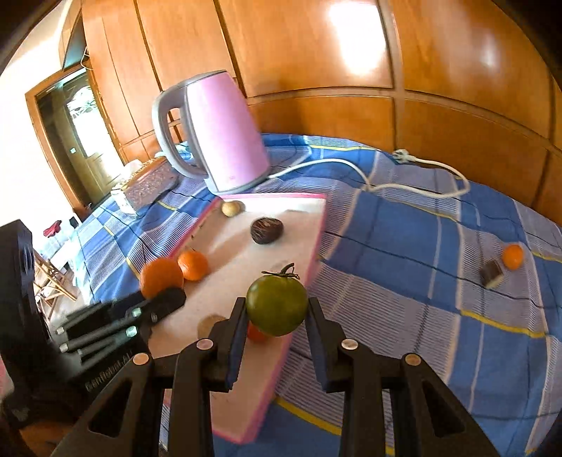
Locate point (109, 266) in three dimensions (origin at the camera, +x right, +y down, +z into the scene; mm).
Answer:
(-346, 45, 349)

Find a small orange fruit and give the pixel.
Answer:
(513, 257)

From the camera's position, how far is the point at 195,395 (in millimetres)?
51

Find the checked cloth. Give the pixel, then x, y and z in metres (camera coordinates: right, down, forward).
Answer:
[422, 246], at (0.185, 0.002, 0.230)

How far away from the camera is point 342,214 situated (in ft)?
0.983

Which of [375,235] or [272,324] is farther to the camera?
[375,235]

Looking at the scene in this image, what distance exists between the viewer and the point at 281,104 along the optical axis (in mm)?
447

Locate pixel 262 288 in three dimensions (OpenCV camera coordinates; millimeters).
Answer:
(-7, 22, 107)

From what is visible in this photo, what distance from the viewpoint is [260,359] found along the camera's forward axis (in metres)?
0.176

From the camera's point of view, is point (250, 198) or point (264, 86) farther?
point (264, 86)

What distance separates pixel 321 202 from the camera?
291mm

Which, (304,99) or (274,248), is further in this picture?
(304,99)

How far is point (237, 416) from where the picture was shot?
0.138 meters

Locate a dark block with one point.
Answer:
(492,272)

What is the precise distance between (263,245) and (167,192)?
405 millimetres

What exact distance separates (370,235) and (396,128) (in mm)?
274

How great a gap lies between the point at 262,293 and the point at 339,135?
45.1 centimetres

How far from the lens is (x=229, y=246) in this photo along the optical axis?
298mm

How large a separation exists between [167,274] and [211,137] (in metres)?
0.272

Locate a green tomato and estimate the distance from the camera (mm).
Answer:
[276, 304], 101 mm

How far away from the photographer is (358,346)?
75 millimetres
